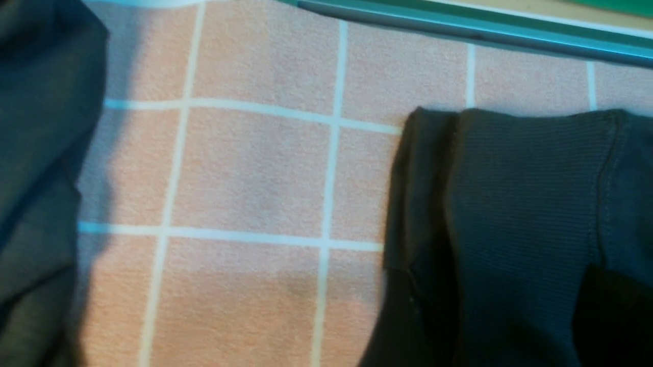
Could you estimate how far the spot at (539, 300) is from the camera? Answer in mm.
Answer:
It's roughly 122 mm from the lens.
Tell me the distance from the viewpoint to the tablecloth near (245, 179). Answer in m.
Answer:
It's roughly 0.14 m from the lens.
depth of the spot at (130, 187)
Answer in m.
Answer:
Its depth is about 0.13 m.
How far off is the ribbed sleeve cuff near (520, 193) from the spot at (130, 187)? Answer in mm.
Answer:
They're about 111 mm apart.
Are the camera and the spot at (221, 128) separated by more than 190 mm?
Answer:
no
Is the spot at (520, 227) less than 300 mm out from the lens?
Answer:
yes
